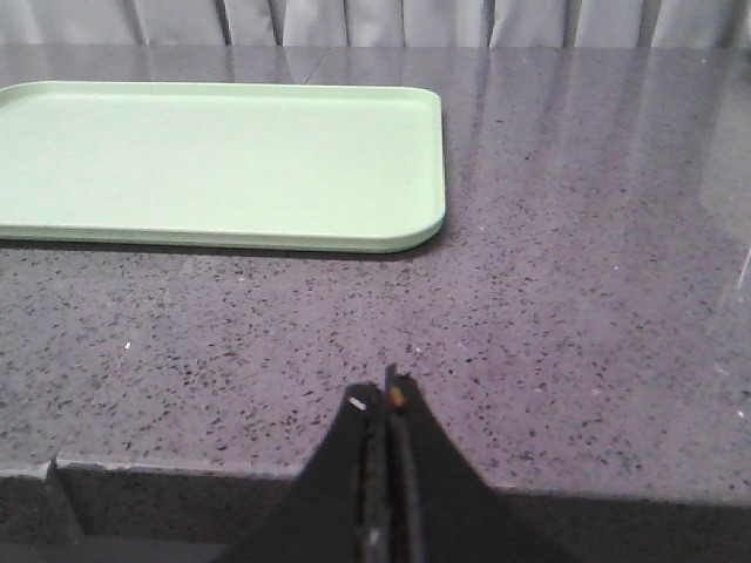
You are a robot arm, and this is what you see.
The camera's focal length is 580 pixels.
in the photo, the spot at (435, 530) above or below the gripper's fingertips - Below.
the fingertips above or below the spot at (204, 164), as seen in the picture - Below.
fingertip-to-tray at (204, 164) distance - 30.6 cm.
